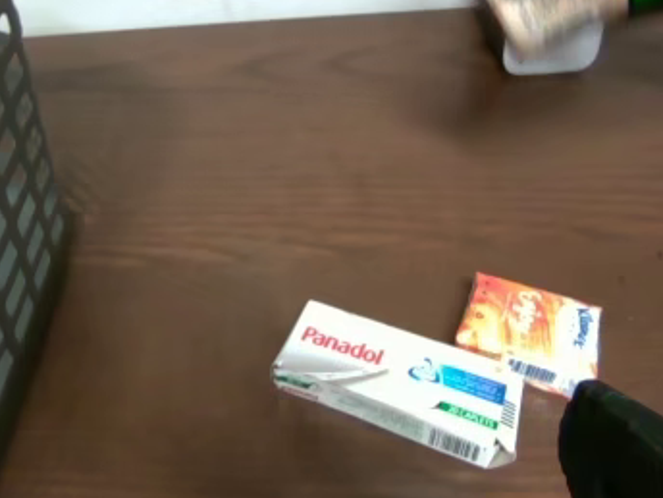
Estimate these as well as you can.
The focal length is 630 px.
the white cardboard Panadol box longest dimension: 12.6 centimeters.
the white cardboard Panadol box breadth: 5.2 centimeters.
